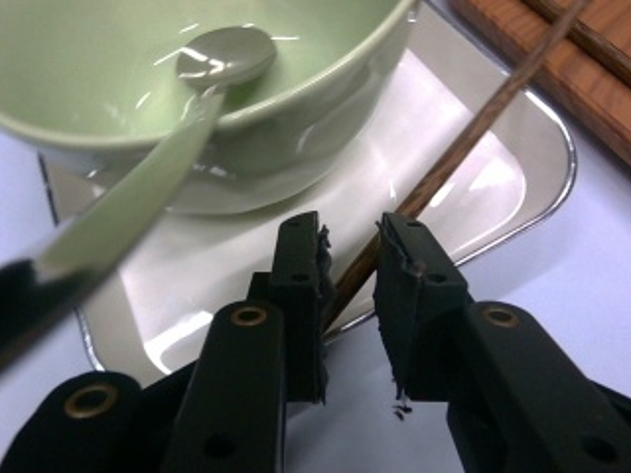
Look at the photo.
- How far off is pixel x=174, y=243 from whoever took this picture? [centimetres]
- 14.2 centimetres
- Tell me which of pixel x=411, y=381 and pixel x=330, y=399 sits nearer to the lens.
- pixel x=411, y=381
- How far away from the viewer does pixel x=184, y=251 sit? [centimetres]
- 14.1 centimetres
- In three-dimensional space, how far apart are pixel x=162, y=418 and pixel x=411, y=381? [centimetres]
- 4.3 centimetres
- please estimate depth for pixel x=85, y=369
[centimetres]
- 12.9 centimetres
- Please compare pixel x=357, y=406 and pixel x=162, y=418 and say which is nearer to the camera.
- pixel x=162, y=418
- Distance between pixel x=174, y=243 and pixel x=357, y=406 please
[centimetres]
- 7.8 centimetres
